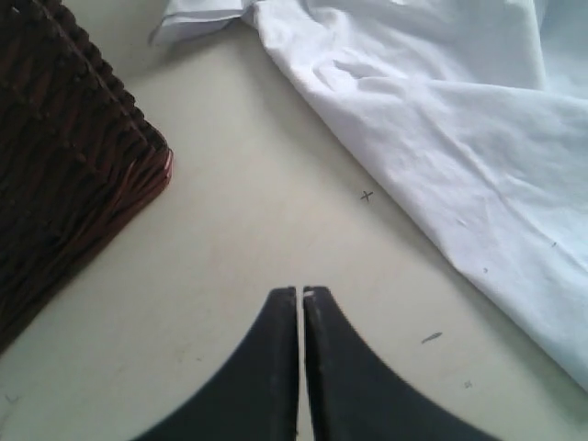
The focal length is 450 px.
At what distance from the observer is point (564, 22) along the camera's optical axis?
13.67 inches

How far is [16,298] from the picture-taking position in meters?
0.30

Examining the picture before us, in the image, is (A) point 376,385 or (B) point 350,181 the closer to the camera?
(A) point 376,385

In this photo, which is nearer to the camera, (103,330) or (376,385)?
(376,385)

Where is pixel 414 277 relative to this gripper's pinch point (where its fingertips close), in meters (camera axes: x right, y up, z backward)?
(0.079, -0.020, -0.180)

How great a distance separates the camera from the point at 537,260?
28.4 centimetres

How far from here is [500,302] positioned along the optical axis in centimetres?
28.0

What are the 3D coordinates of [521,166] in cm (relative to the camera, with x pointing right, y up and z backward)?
(15.3, 2.2, -30.5)

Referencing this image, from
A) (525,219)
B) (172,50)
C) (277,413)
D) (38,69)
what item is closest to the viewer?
(277,413)

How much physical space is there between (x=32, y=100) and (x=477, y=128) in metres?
0.28

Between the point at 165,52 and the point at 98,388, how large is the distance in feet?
0.95

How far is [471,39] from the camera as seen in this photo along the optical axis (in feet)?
1.18

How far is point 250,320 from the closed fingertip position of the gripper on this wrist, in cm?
19.5

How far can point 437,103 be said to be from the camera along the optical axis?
330mm

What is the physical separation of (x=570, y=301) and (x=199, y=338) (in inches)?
9.10

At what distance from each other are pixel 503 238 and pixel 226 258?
0.616 ft

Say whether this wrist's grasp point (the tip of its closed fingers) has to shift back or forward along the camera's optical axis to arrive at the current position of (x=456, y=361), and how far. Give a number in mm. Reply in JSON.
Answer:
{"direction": "forward", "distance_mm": 156}

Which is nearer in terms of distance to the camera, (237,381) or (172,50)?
(237,381)

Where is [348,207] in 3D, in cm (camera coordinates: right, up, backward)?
(4.1, -0.5, -32.9)

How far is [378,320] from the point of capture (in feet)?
0.96

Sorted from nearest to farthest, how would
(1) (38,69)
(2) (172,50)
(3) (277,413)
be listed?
(3) (277,413) < (1) (38,69) < (2) (172,50)

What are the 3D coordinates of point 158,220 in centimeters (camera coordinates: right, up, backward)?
(-10.3, -1.6, -35.0)

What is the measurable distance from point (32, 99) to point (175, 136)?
0.15 metres

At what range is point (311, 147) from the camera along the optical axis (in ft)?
1.17

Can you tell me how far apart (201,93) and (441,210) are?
0.23 m

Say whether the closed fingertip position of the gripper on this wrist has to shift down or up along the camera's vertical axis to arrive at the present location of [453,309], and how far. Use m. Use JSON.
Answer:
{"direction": "down", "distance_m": 0.037}

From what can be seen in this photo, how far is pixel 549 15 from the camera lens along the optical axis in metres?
0.35
